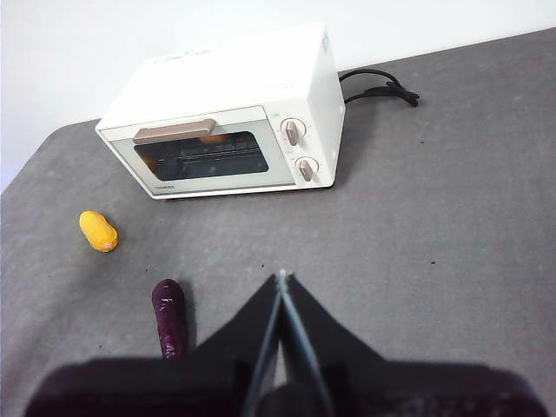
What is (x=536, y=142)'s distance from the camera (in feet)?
1.983

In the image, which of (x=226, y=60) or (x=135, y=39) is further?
(x=135, y=39)

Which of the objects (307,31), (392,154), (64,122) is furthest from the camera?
(64,122)

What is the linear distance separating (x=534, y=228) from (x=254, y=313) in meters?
0.535

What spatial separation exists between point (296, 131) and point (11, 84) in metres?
0.870

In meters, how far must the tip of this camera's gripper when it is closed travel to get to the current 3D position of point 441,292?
0.423

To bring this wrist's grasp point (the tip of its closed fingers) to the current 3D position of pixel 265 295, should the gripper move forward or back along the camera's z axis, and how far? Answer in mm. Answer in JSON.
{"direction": "back", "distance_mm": 23}

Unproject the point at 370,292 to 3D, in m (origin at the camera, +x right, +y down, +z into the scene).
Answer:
(0.115, 0.114, 0.527)

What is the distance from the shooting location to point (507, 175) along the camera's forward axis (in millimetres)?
580

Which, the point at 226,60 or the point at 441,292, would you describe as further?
the point at 226,60

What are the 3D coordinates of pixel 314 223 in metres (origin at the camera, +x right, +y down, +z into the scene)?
(0.048, 0.027, 0.631)

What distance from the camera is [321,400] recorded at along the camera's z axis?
0.073m

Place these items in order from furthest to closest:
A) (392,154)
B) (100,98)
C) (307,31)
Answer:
1. (100,98)
2. (392,154)
3. (307,31)

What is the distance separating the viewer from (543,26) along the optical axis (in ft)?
2.513

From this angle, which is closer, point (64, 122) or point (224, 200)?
point (224, 200)

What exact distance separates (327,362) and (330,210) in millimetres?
568

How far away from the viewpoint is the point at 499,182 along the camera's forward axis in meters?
0.578

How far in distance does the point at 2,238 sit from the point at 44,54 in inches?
17.37

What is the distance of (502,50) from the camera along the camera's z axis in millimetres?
769

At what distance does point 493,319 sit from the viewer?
1.508 feet

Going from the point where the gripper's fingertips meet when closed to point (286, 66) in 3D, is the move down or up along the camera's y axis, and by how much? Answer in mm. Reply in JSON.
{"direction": "up", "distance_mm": 231}

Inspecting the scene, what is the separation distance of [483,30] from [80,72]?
3.001 feet

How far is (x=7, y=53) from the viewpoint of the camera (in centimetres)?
93.8

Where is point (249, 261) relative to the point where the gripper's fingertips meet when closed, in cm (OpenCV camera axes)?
(-5.6, 6.1, 48.7)

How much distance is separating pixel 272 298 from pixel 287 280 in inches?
0.52

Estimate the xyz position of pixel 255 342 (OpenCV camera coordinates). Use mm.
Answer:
(-6, 29, 85)

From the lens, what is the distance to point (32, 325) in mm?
671
